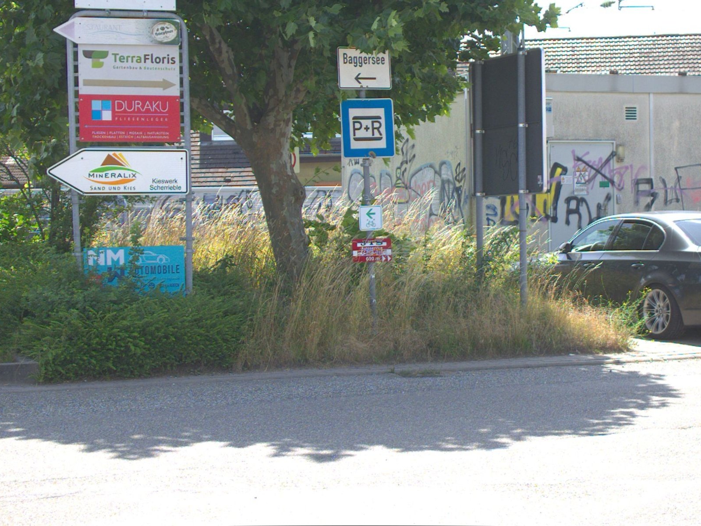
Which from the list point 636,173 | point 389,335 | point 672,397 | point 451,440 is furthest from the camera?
point 636,173

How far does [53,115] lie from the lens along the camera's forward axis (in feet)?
53.4

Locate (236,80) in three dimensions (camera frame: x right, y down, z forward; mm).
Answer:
(-1264, -2013, 16702)

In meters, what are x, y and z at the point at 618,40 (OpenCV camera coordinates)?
(12.13, -10.00, 67.86)

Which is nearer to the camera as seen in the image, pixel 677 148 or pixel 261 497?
pixel 261 497

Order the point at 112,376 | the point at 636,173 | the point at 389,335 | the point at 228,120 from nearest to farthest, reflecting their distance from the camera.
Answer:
the point at 112,376 < the point at 389,335 < the point at 228,120 < the point at 636,173

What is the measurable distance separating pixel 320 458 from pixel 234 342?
424 centimetres

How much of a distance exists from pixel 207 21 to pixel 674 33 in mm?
53896

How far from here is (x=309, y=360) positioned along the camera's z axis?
1411 cm

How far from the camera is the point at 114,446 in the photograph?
10.0 m

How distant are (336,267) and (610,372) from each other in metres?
3.73

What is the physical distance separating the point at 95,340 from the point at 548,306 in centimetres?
482

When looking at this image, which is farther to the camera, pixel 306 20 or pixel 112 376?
pixel 306 20

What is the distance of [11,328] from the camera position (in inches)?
575

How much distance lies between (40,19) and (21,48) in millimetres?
972

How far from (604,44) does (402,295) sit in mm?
53540

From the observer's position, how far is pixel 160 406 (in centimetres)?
1187

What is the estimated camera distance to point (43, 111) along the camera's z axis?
16196 mm

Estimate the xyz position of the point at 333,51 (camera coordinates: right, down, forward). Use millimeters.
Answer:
(-185, -2239, 15959)

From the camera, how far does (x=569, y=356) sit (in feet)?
49.0

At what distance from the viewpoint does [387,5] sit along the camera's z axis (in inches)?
581

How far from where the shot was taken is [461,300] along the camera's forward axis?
15.4 metres
